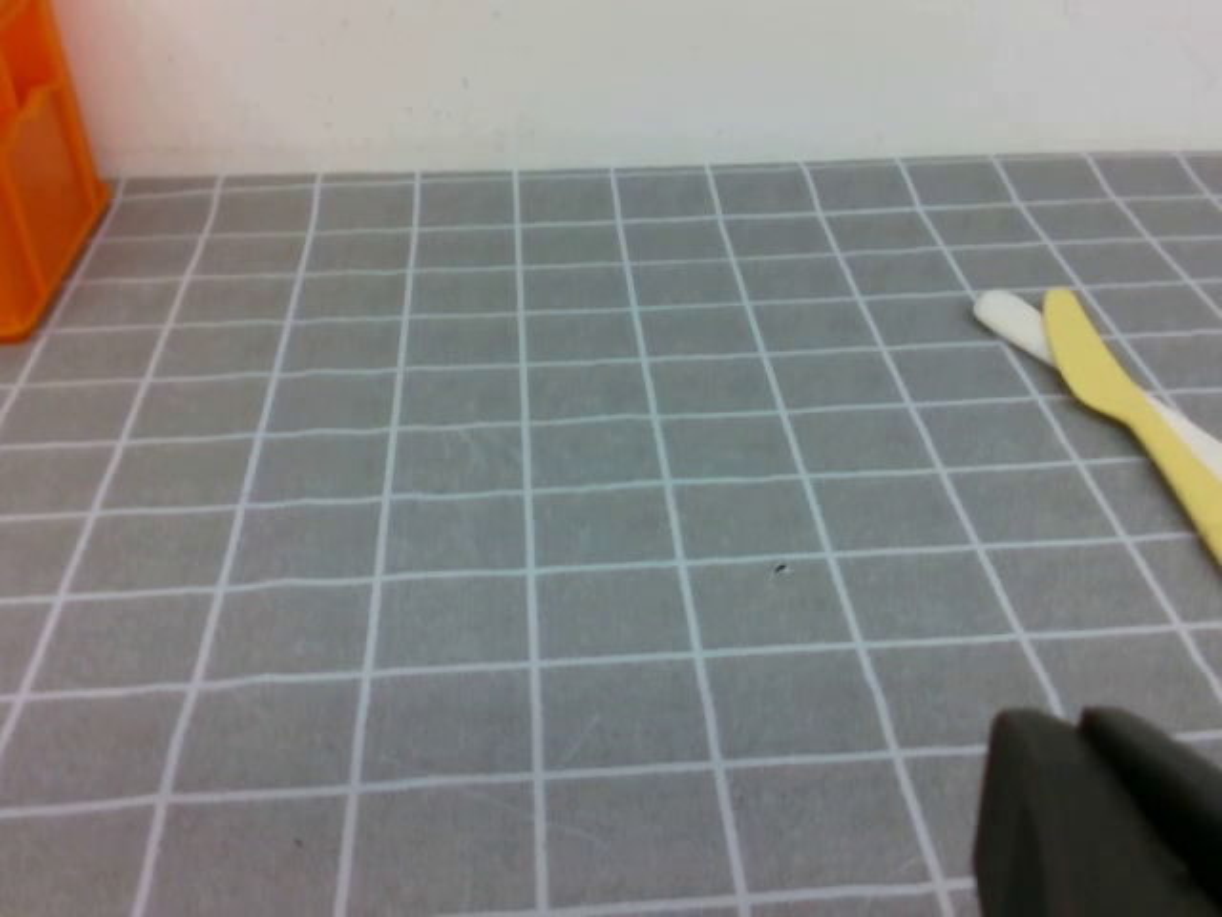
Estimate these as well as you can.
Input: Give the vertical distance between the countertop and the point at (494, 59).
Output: 5.6cm
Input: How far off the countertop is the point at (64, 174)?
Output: 3.6cm
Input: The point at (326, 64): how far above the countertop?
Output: 5.4cm
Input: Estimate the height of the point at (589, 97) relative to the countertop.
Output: 3.6cm
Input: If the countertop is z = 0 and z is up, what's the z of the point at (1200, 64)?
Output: 5.1cm
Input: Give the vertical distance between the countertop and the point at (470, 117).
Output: 2.7cm
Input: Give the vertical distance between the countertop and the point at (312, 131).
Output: 2.1cm
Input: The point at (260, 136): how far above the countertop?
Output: 1.9cm
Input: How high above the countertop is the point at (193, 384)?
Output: 0.0cm
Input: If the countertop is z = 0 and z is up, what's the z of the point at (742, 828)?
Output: 0.0cm
